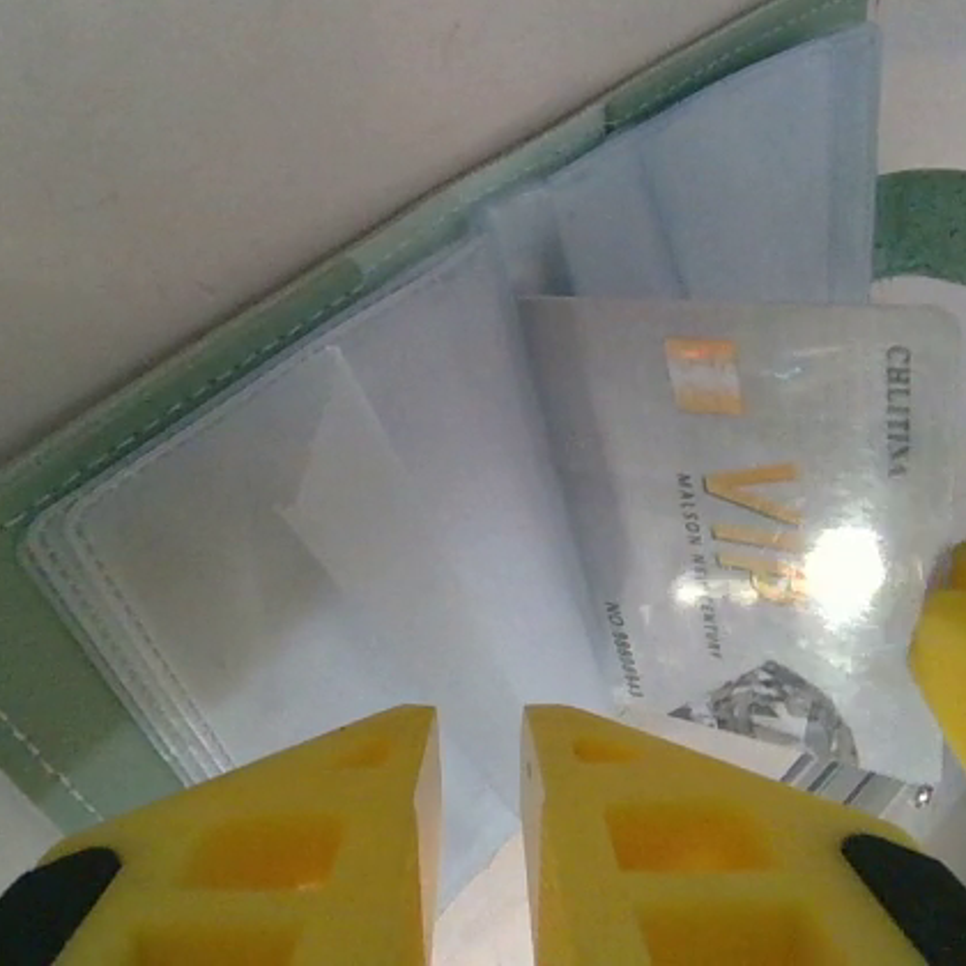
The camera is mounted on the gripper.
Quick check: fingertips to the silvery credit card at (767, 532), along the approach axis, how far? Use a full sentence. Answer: Along the gripper's pointing direction, the silvery credit card at (767, 532) lies ahead of the fingertips by 0.030 meters.
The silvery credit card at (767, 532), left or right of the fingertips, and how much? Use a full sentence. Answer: The horizontal offset in the image from the tool tip to the silvery credit card at (767, 532) is 0.037 meters to the right.
